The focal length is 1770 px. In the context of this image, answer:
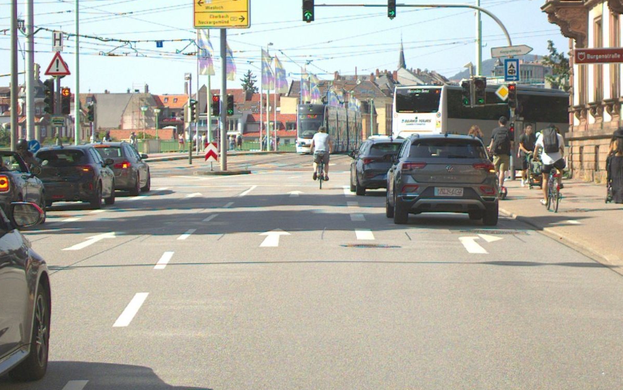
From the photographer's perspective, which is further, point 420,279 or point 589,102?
point 589,102

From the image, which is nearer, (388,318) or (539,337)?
(539,337)

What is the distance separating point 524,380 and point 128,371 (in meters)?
2.54

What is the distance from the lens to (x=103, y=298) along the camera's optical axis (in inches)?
640

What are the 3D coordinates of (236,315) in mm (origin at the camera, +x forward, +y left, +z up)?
(14689, 620, -983)

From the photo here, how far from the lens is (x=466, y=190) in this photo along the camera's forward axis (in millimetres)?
29411

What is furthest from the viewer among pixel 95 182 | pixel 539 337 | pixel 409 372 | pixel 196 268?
pixel 95 182

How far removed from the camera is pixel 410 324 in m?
14.1

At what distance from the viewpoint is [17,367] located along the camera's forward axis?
969cm

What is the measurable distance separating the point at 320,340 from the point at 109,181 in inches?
1059

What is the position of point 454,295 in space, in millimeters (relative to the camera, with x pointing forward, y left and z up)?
(16588, -1341, -930)

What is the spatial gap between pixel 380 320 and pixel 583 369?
10.1ft

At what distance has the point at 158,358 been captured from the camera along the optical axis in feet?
38.8

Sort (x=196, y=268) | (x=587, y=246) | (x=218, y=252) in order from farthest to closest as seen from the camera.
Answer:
(x=587, y=246), (x=218, y=252), (x=196, y=268)

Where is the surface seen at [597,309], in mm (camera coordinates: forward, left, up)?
(15494, -2505, -992)

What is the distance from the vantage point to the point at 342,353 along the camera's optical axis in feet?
39.9

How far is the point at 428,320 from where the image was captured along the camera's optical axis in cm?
1432

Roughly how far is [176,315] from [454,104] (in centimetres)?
5066

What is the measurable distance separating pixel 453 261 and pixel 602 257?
7.14 ft

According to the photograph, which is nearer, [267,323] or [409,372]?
[409,372]

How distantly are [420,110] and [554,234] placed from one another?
39478 millimetres

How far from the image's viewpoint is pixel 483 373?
11.3 metres

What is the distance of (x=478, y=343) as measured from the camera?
12.9m
